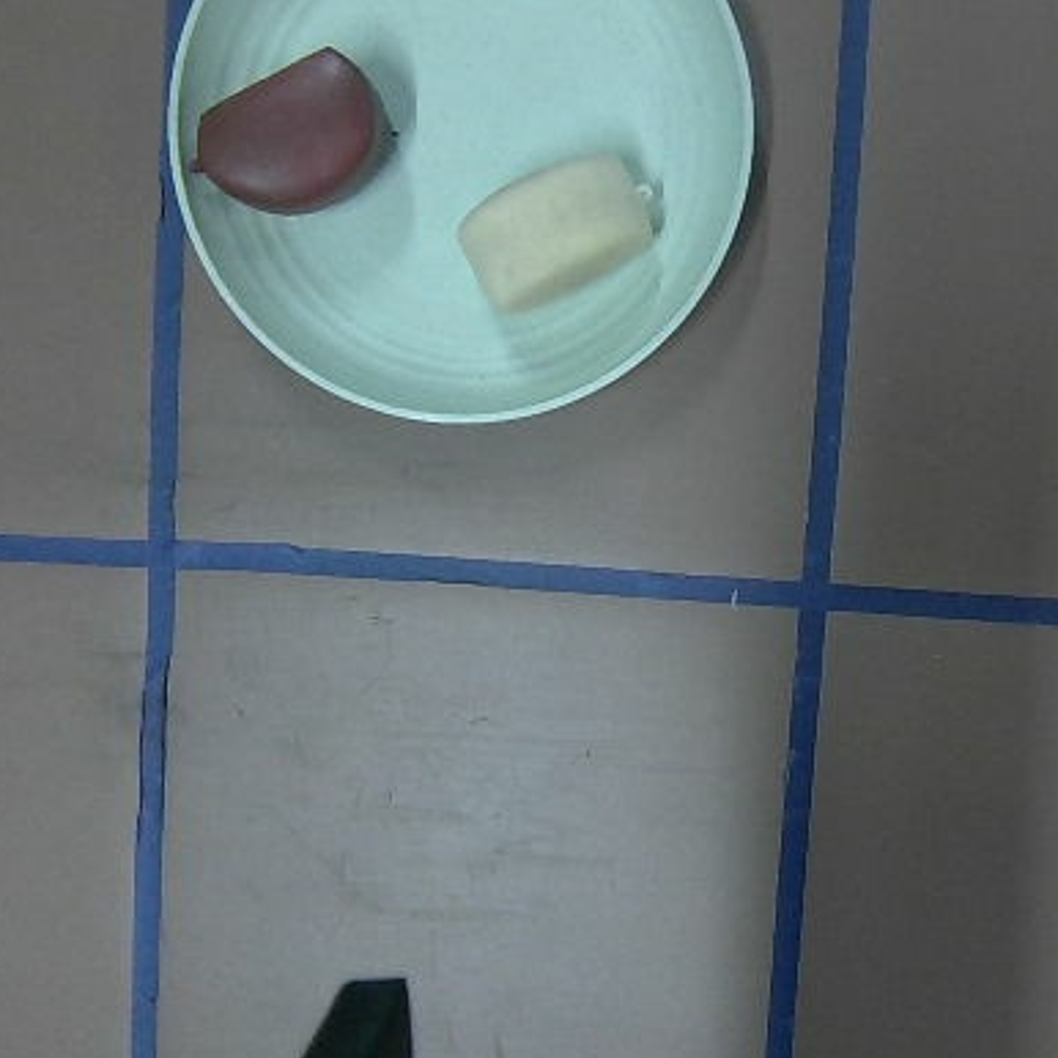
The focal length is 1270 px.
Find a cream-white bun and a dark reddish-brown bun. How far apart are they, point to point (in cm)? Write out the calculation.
Cream-white bun: pixel (557, 234), depth ≈ 42.1 cm
Dark reddish-brown bun: pixel (294, 130), depth ≈ 41.7 cm
Gap in the image plane ≈ 9.2 cm
Depth gap = 42.1 − 41.7 = 0.4 cm
Straight-line distance = √(gap in the image plane² + depth gap²) = √(9.2² + 0.4²) = 9.2 cm
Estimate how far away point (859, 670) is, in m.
0.463
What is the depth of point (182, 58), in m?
0.431
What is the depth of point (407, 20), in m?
0.448
